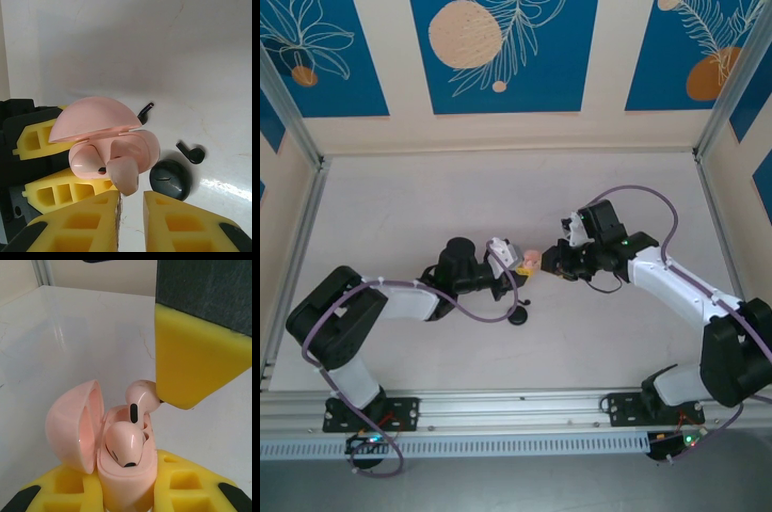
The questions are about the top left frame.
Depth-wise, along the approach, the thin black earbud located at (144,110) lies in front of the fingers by 6 inches.
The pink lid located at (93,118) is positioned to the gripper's left.
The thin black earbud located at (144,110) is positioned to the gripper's right.
